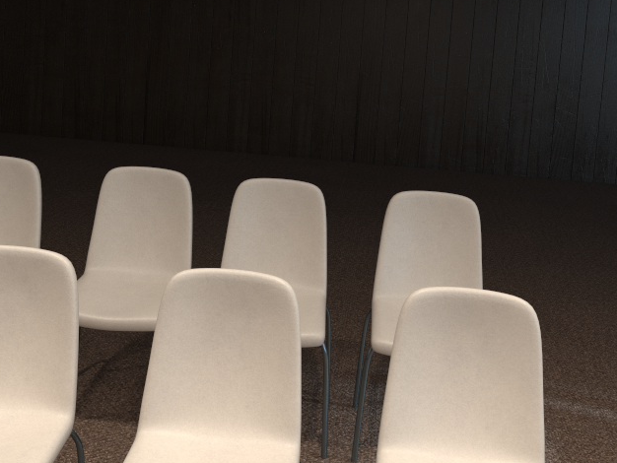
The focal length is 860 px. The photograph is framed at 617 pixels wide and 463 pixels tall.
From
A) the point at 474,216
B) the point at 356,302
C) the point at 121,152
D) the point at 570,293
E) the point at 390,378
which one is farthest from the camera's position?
the point at 121,152

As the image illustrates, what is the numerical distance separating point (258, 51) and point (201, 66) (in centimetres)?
60

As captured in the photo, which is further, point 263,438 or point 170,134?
point 170,134

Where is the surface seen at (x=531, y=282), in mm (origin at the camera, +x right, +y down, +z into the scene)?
(1358, 299, 5398)

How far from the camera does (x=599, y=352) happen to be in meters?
4.43

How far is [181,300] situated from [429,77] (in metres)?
6.37

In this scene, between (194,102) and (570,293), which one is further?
(194,102)

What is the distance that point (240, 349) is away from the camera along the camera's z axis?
8.03ft

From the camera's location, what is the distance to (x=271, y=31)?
8358 millimetres

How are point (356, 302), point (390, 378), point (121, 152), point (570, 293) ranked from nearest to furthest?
1. point (390, 378)
2. point (356, 302)
3. point (570, 293)
4. point (121, 152)

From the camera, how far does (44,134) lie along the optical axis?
29.0 ft

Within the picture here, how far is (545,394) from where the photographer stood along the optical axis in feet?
12.9

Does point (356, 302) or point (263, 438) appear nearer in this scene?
point (263, 438)

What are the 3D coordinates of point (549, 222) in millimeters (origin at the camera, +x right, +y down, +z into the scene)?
(1887, -78, 6862)

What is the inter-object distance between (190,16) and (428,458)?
673 cm

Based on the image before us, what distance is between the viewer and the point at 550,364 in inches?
167

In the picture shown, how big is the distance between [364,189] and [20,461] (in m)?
5.46

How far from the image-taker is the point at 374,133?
28.1ft

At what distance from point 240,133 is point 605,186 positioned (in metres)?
3.59

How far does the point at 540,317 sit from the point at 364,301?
3.13 ft

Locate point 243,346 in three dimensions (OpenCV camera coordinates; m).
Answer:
(-0.18, 0.31, 2.45)

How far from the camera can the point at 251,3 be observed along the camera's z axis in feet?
27.2

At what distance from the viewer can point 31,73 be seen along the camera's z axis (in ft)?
28.5
